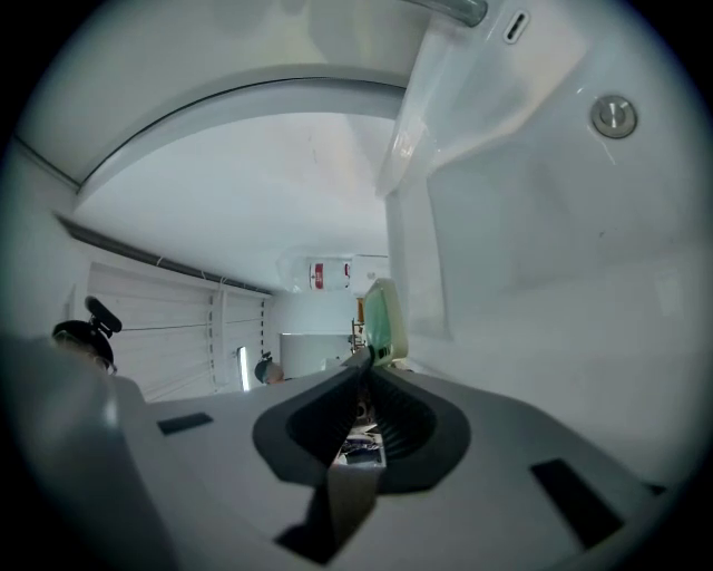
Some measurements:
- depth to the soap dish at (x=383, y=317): 8.8 inches
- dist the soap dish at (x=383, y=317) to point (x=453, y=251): 6.3 inches
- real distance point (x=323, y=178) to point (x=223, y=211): 19.6 inches
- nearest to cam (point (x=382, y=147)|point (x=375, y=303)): point (x=375, y=303)
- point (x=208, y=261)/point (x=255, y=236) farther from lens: point (x=208, y=261)
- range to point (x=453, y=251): 10.0 inches
